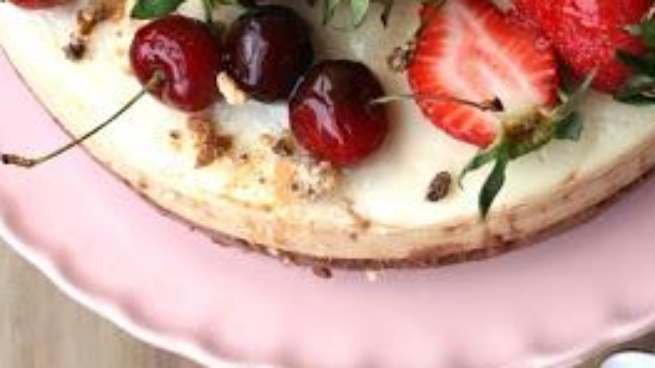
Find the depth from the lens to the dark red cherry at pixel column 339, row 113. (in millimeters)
544 millimeters

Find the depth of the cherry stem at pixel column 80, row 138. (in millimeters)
572 millimeters

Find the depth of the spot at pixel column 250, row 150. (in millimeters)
560 millimeters

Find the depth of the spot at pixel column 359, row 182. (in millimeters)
556 millimeters

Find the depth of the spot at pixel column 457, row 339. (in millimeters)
579 millimeters

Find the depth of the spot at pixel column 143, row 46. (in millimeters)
555 millimeters

